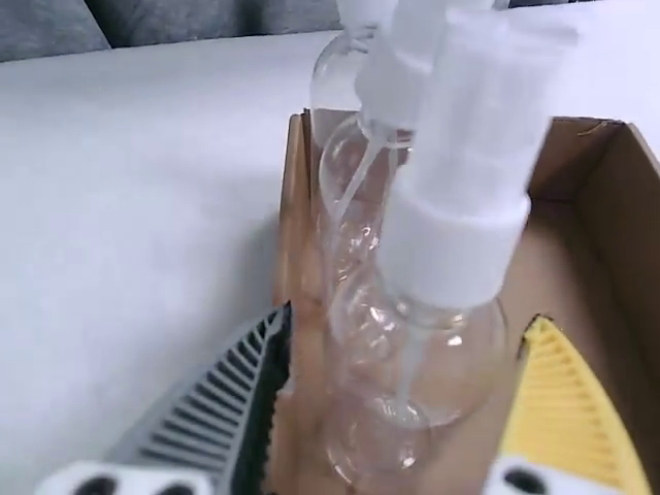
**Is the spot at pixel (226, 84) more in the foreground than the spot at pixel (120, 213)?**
no

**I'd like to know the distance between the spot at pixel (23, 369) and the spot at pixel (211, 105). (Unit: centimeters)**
23.2 cm

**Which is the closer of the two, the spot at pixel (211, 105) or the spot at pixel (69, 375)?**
the spot at pixel (69, 375)

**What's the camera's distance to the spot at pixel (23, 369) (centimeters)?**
22.2 cm

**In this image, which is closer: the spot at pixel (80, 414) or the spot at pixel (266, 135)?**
the spot at pixel (80, 414)

